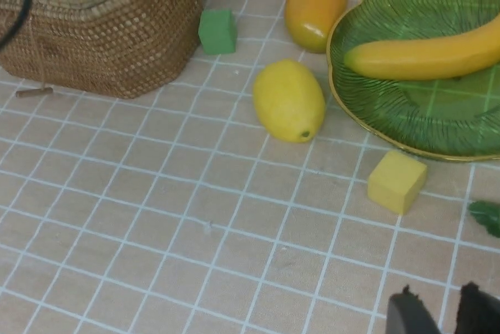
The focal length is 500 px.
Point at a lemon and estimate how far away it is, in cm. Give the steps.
Pixel: (288, 96)
Edge pixels: (275, 62), (302, 142)
Span in the image = sqrt((302 - 275)^2 + (142 - 62)^2) = 84 px
Physical span: about 8.0 cm
Distance from the camera = focal length * physical span / span in the image = 500 * 8.0 / 84 = 47.6 cm
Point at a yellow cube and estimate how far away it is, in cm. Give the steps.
Pixel: (397, 178)
Edge pixels: (383, 205), (408, 157)
Span in the image = sqrt((408 - 383)^2 + (205 - 157)^2) = 54 px
Physical span: about 4.6 cm
Distance from the camera = focal length * physical span / span in the image = 500 * 4.6 / 54 = 42.6 cm
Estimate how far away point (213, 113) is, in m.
0.540
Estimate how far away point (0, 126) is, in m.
0.596
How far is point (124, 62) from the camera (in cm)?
51.7
